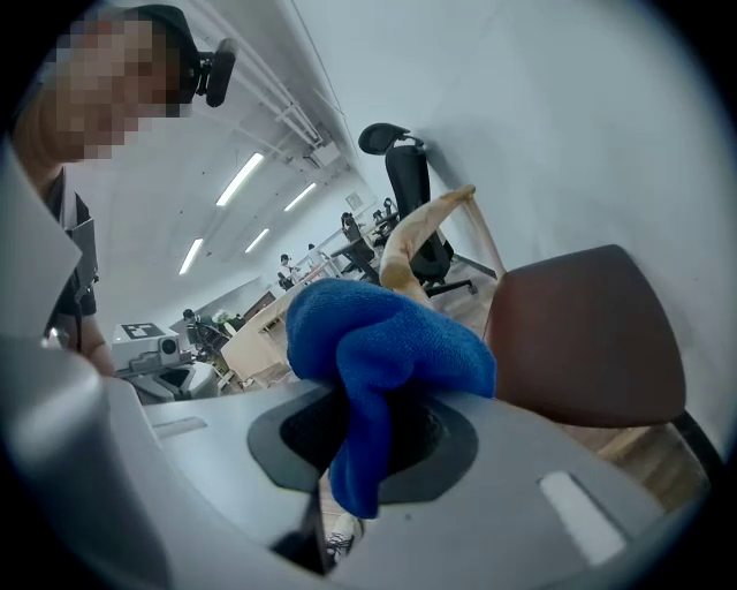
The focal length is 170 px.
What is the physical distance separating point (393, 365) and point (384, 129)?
3.060 ft

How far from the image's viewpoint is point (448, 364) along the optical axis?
79 millimetres

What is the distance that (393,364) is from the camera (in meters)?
0.080

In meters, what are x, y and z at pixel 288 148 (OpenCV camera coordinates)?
(-1.652, -2.958, 2.850)

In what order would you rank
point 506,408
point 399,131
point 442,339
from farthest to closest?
point 399,131, point 442,339, point 506,408

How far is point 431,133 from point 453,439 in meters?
1.041

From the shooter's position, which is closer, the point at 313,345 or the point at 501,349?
the point at 313,345

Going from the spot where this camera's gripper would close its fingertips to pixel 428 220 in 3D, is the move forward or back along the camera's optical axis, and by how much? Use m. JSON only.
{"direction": "forward", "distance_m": 0.218}

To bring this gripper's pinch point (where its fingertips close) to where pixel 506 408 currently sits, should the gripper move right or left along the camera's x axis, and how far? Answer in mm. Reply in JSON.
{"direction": "right", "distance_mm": 65}

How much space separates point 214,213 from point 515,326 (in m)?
4.999

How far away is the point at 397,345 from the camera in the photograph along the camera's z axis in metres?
0.080

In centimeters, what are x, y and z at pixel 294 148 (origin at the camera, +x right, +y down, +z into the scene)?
(-155.5, -300.2, 292.1)

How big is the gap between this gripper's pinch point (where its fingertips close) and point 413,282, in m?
0.112

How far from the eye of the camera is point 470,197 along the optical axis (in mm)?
357

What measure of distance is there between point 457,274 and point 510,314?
3.914 feet

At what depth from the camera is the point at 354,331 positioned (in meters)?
0.083

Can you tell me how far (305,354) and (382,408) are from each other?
0.052 m

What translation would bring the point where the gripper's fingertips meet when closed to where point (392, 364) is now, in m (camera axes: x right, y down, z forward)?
(0.019, -0.017, -0.027)

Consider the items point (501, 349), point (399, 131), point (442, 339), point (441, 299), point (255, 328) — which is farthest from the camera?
point (255, 328)

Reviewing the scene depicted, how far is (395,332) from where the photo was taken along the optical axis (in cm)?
8.1

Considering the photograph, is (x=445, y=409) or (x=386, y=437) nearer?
(x=445, y=409)

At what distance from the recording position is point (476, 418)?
2.03 inches

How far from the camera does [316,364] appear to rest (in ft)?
0.297

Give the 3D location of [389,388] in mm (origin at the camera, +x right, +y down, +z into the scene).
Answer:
(11, 50, 81)

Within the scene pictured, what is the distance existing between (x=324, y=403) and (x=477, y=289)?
1282mm

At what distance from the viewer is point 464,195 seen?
35.3 centimetres

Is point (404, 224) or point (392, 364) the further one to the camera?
point (404, 224)
